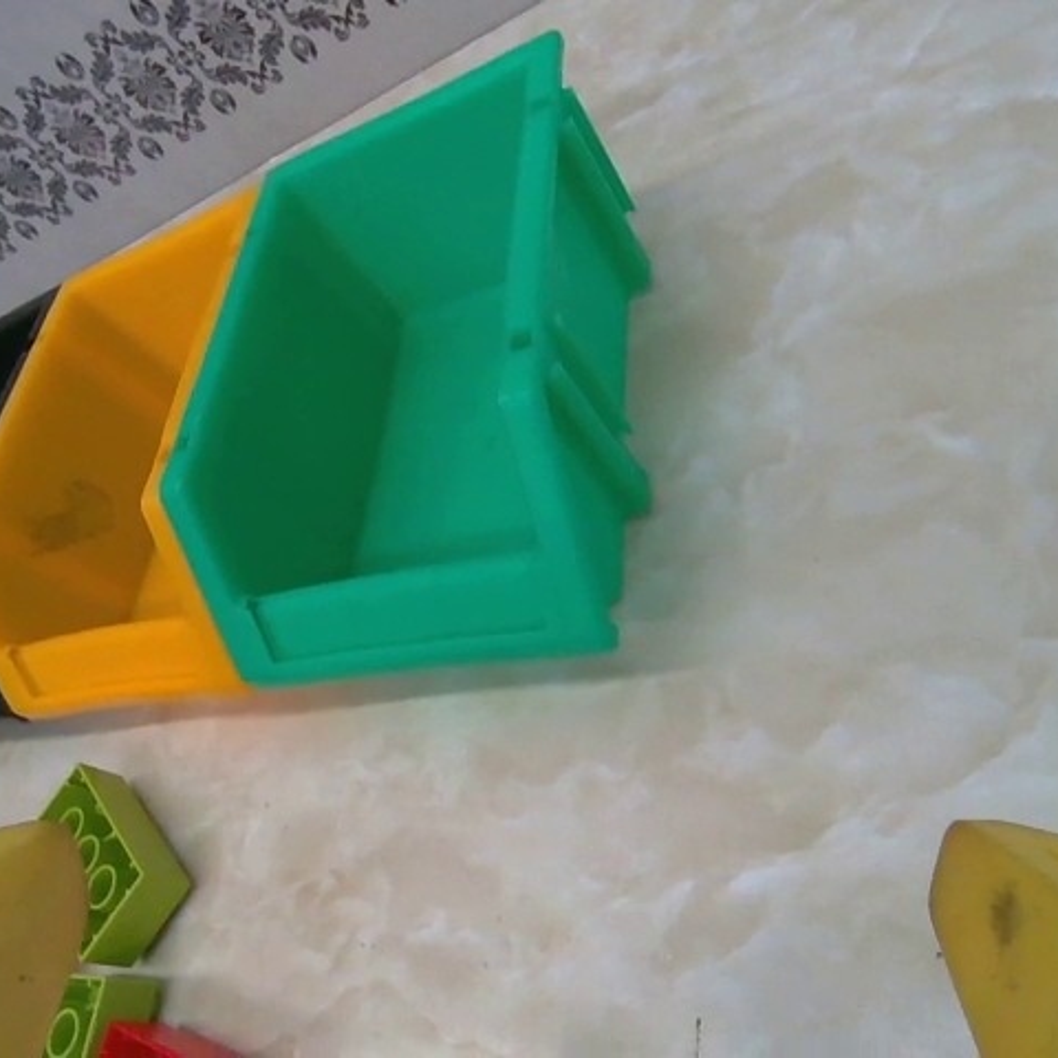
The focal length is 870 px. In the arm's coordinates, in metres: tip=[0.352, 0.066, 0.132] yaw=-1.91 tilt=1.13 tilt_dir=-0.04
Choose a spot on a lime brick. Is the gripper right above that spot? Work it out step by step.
Lime brick: pixel (115, 860)
Spot straight below the gripper: (809, 985)
Offset right in the image ≈ -0.207 m
Offset up in the image ≈ 0.046 m
Image right, in the arm's axes = (cos(yaw), sin(yaw)) = (cos(-1.91), sin(-1.91)) = (-0.333, -0.943)
Image up, in the arm's axes = (-sin(yaw), cos(yaw)) = (0.943, -0.333)
Move = offset right × image right + offset up × image up = -0.207 × (-0.333, -0.943) + 0.046 × (0.943, -0.333) = (0.112, 0.180) m
Target = tip + move = (0.352, 0.066) + (0.112, 0.180) = (0.464, 0.246) m
Length of the move = √(0.112² + 0.180²) = 0.212 m
Lined up (within 0.02 m)? 0.212 ≥ 0.02, so no
